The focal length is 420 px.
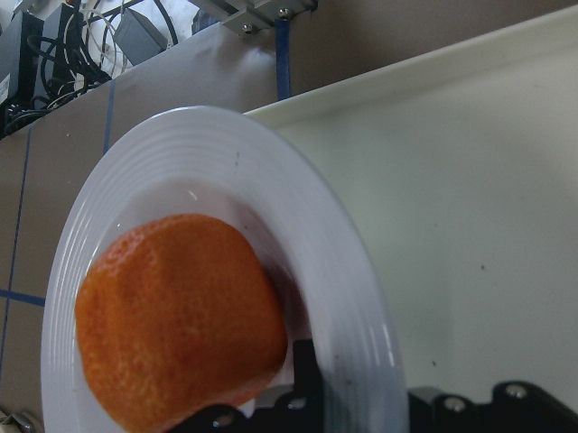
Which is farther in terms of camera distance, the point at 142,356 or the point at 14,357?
the point at 14,357

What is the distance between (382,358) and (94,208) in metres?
0.160

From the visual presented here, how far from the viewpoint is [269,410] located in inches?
4.46

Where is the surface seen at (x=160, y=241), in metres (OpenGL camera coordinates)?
(-0.054, -0.010, -0.174)

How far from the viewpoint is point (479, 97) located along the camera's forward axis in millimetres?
186

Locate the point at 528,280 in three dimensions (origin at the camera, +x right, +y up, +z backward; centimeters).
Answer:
(9.3, -2.5, -16.4)

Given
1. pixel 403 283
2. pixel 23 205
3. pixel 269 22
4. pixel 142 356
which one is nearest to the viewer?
pixel 142 356

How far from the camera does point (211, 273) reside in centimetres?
16.3

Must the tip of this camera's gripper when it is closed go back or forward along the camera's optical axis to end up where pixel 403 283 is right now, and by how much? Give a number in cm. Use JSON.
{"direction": "forward", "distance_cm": 3.8}

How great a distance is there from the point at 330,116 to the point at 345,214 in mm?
125

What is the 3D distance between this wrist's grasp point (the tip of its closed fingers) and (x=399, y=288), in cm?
6.0

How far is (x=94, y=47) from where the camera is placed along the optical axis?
2.033 feet

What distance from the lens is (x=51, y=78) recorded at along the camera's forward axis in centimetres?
63.6

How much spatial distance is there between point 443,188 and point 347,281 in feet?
0.308

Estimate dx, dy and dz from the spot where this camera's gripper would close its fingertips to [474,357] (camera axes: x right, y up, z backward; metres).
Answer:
(0.064, -0.001, -0.013)

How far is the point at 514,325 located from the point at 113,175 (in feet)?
0.611

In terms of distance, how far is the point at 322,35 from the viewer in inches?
9.99

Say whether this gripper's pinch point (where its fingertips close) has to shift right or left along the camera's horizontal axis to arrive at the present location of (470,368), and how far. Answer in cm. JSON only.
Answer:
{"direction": "right", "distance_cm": 6.2}

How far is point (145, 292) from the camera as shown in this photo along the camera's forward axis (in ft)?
0.528

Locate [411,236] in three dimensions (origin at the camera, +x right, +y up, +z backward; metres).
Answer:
(0.057, -0.010, -0.198)

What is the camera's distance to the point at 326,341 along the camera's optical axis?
0.123 metres

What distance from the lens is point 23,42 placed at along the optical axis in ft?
2.478

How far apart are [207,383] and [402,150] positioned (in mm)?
138

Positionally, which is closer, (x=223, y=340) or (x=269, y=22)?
(x=223, y=340)

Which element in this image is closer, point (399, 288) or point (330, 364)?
point (330, 364)

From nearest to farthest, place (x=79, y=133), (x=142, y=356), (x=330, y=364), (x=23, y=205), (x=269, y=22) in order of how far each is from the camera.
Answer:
(x=330, y=364)
(x=142, y=356)
(x=269, y=22)
(x=79, y=133)
(x=23, y=205)

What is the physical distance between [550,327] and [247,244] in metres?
0.120
